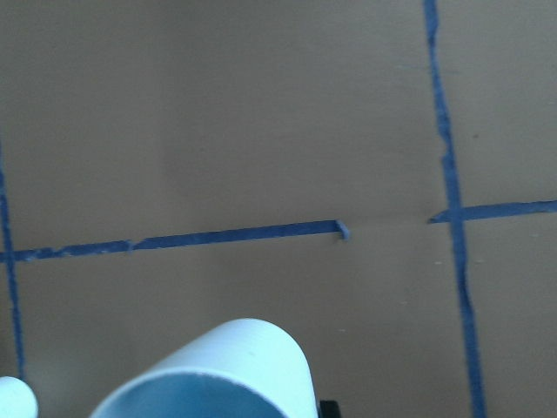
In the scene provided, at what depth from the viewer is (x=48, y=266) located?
37.0 centimetres

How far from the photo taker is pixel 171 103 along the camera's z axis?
1.134 ft

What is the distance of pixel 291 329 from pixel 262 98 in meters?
0.191

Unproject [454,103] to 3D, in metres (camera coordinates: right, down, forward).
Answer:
(0.133, -0.079, 0.306)

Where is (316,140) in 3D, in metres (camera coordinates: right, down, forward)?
(0.030, -0.054, 0.324)

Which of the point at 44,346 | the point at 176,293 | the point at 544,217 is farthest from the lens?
the point at 44,346

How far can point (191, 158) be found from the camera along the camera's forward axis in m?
0.343

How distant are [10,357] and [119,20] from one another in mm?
328

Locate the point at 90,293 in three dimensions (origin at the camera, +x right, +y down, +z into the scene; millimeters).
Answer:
(-171, 77, 363)

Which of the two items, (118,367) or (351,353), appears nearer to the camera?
(351,353)

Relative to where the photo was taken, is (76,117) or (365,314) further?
(76,117)

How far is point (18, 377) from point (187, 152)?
0.268 metres

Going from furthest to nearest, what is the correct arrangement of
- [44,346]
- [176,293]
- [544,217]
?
[44,346]
[176,293]
[544,217]

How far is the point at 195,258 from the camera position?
34.4 cm

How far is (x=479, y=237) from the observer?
30.4cm

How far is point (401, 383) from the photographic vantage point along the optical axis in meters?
0.315

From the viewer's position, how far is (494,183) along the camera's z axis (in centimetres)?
30.2

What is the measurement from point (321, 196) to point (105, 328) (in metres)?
0.226

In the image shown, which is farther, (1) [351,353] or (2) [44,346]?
(2) [44,346]

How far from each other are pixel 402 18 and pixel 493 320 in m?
0.241

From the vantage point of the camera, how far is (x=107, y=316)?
360mm

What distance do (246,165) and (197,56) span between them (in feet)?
0.336

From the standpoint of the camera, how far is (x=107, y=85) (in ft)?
1.168
